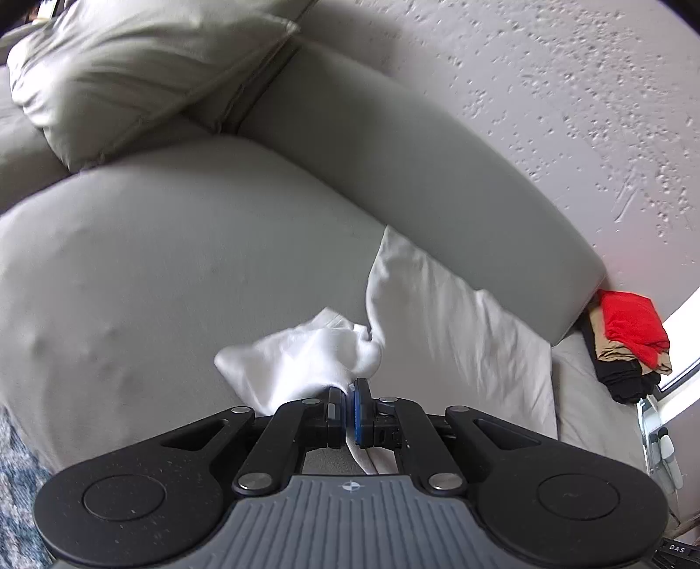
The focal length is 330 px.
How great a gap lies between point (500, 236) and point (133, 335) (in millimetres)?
616

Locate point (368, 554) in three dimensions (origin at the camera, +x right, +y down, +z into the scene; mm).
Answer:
(2, 39, 42)

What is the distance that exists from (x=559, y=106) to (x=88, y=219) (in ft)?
2.798

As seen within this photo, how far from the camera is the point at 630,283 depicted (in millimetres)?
637

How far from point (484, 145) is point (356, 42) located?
395 mm

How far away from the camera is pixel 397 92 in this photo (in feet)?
1.795

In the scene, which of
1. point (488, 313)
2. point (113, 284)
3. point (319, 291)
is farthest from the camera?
point (488, 313)

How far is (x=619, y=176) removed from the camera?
0.524 metres

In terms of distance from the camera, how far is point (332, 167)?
0.592m

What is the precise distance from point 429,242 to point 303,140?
32.2cm

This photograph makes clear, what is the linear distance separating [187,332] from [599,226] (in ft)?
2.781

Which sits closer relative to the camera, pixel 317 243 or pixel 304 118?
pixel 317 243

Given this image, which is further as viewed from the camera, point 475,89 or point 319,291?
point 475,89

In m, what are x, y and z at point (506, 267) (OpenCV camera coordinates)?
(0.306, -0.085, 0.600)

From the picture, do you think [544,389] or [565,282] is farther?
[565,282]

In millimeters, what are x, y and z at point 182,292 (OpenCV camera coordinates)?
(-155, -16, 268)

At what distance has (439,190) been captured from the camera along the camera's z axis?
58.0 centimetres

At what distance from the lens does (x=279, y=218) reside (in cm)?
43.1

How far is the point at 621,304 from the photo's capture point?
0.564 meters

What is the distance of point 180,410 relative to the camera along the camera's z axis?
0.650 ft

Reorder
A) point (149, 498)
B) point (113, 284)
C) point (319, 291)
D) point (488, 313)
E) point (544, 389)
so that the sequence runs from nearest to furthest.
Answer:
1. point (149, 498)
2. point (113, 284)
3. point (319, 291)
4. point (544, 389)
5. point (488, 313)

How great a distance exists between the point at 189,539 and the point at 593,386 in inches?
27.63

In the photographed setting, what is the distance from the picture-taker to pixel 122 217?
279 millimetres
